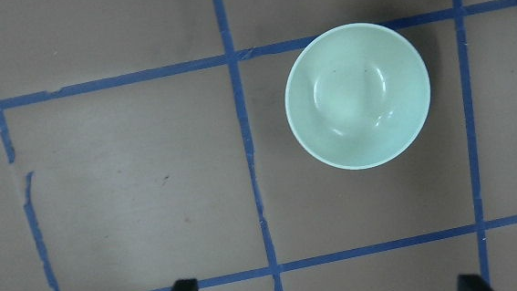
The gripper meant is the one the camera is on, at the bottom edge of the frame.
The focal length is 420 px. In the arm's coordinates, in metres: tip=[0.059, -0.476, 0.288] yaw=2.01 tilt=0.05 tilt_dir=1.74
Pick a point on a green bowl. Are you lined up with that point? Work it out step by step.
Green bowl: at (357, 88)
Going straight down, the gripper lands at: (291, 152)
Gap right in the image ≈ 0.070 m
Gap up in the image ≈ 0.067 m
Image right, in the arm's axes = (cos(yaw), sin(yaw)) = (cos(2.01), sin(2.01)) = (-0.425, 0.905)
Image up, in the arm's axes = (-sin(yaw), cos(yaw)) = (-0.905, -0.425)
Move = gap right × image right + gap up × image up = 0.070 × (-0.425, 0.905) + 0.067 × (-0.905, -0.425) = (-0.090, 0.035) m
New position = tip + move = (0.059, -0.476) + (-0.090, 0.035) = (-0.031, -0.441) m
Distance to move = √((-0.090)² + 0.035²) = 0.097 m
Lined up (within 0.02 m)? 0.097 ≥ 0.02, so no
